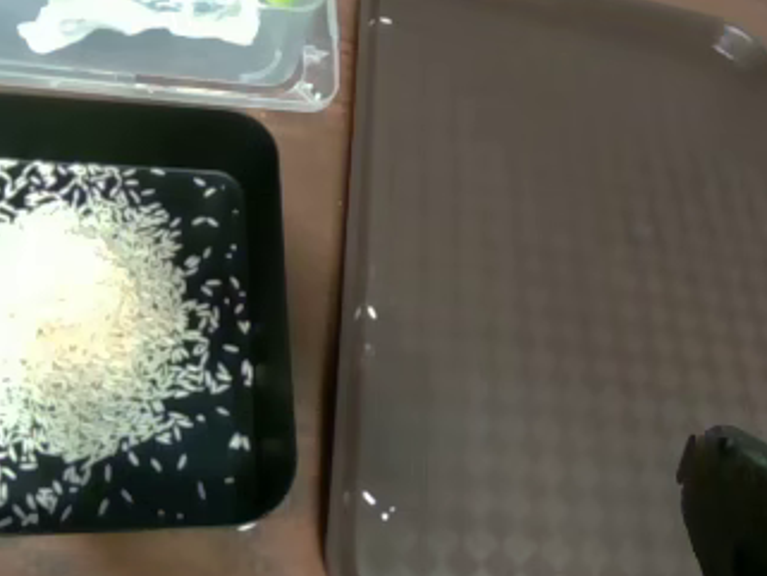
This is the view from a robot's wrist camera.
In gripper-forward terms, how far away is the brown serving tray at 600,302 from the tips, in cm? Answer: 27.4 centimetres.
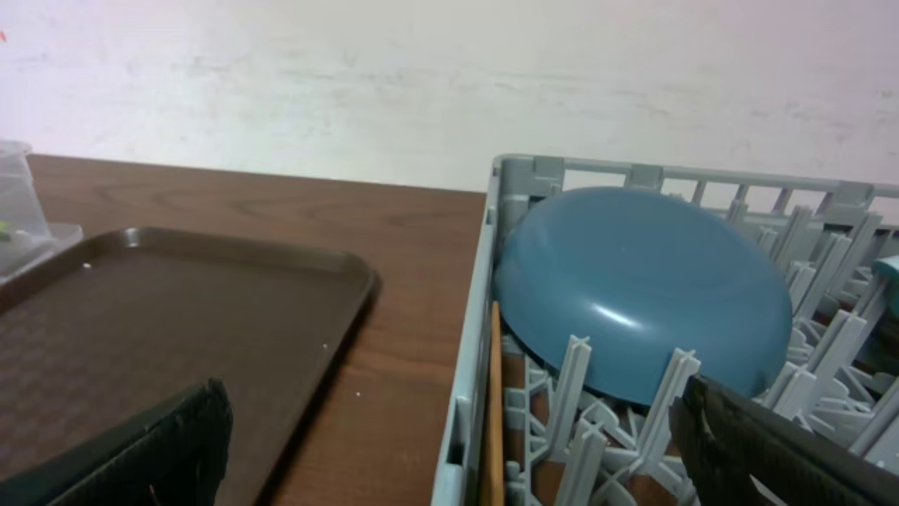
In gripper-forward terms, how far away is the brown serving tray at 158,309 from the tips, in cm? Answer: 25.1 centimetres.
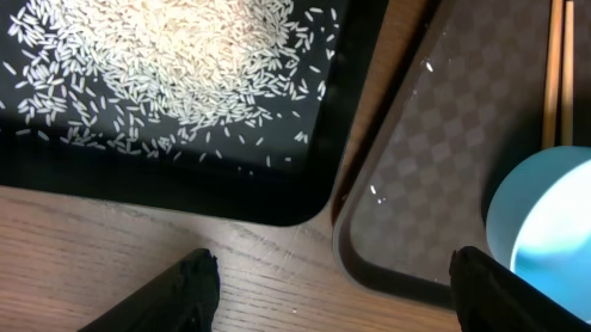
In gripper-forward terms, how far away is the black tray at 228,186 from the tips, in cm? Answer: 12.0 centimetres.
